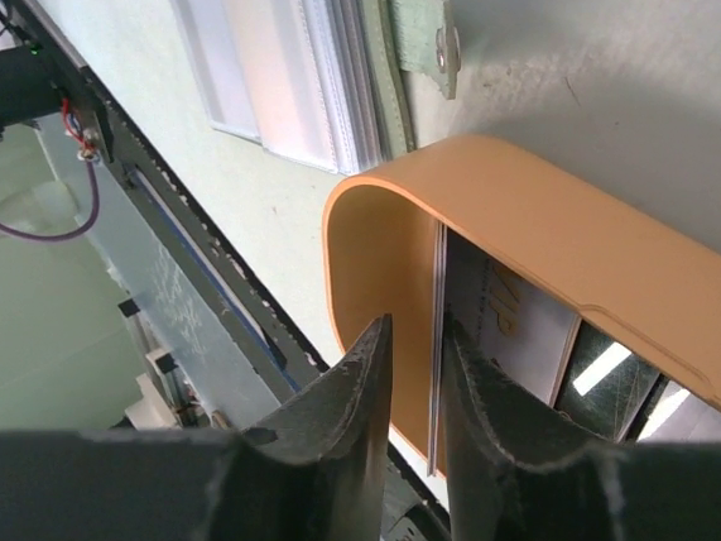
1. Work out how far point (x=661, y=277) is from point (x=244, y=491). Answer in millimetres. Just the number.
92
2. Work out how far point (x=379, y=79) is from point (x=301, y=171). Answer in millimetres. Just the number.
91
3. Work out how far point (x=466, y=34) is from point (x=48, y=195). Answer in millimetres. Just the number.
954
